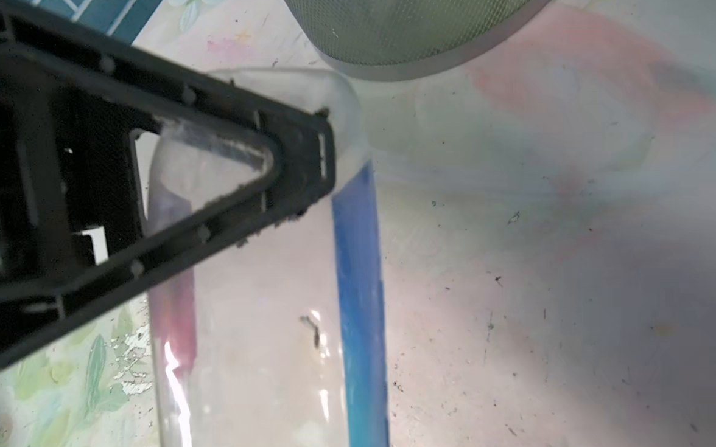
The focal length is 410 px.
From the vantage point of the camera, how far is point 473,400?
0.754ft

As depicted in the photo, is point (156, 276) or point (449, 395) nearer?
point (156, 276)

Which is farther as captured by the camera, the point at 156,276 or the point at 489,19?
the point at 489,19

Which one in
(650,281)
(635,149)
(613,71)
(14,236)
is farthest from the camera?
(613,71)

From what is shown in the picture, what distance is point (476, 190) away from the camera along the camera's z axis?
0.926 feet

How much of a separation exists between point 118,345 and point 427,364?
0.861 feet

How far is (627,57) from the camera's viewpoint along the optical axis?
0.290 meters

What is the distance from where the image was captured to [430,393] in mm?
237

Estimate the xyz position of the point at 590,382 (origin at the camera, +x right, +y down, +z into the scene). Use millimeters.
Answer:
(112, 75, 220)

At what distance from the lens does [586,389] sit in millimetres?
219

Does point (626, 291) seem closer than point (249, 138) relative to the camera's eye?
No

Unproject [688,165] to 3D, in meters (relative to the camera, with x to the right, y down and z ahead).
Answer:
(0.165, -0.025, 0.253)

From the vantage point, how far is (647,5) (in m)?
0.300

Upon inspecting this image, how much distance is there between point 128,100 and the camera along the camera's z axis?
0.075m

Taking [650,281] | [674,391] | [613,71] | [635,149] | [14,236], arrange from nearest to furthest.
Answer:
[14,236] < [674,391] < [650,281] < [635,149] < [613,71]

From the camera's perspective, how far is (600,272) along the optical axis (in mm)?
241

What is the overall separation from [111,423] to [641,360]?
0.353m

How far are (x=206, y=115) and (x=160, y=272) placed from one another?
31 mm

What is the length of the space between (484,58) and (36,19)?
0.983 ft

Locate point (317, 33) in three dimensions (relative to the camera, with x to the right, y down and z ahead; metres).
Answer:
(-0.034, -0.134, 0.334)

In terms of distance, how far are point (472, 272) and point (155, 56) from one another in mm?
219

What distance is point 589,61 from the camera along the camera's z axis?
0.297 metres

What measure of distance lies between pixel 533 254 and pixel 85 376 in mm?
363
